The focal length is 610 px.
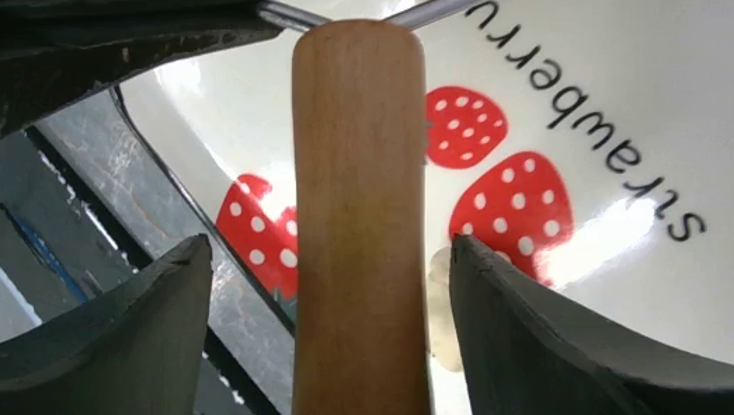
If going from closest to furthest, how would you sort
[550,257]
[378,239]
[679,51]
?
[378,239] → [679,51] → [550,257]

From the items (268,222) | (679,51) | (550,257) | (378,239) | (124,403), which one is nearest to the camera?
(124,403)

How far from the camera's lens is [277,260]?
29.0 cm

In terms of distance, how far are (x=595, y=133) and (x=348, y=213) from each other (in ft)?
0.418

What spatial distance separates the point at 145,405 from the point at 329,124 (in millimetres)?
58

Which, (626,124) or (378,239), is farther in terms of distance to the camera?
(626,124)

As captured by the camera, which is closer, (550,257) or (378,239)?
(378,239)

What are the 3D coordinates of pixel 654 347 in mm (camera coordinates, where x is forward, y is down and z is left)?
(81, 18, -37)

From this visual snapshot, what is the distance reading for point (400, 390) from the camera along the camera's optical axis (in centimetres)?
11.2

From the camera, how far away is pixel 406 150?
0.117m

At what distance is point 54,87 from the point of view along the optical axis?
9.8 cm

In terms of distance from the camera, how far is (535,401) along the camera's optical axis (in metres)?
0.088

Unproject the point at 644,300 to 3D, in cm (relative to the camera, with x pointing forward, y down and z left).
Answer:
(21.8, 3.2, -9.7)

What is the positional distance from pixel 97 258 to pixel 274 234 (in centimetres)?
14.9

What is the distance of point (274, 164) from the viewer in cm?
27.8

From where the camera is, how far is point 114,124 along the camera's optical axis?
1.072 ft

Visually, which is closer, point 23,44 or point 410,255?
point 23,44

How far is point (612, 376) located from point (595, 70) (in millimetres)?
157

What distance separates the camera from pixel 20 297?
426mm

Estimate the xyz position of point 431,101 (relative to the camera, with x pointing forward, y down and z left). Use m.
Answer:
(0.232, -0.041, -0.024)

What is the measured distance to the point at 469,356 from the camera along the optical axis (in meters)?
0.129
